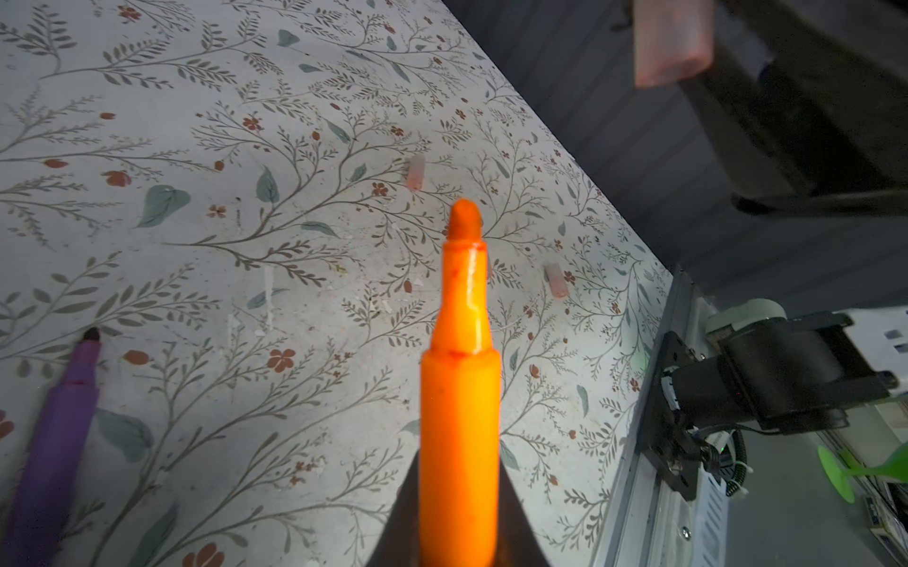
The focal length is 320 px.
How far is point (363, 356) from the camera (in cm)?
21.1
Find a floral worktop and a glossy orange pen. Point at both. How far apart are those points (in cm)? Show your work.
Floral worktop: at (196, 147), depth ≈ 21.9 cm
Glossy orange pen: at (459, 392), depth ≈ 5.4 cm
Gap in the image plane ≈ 20.7 cm
Depth gap = 21.9 - 5.4 = 16.5 cm
Total distance = √(gap in the image plane² + depth gap²) = √(20.7² + 16.5²) = 26.5 cm
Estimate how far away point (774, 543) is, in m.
0.343
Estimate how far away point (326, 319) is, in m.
0.210
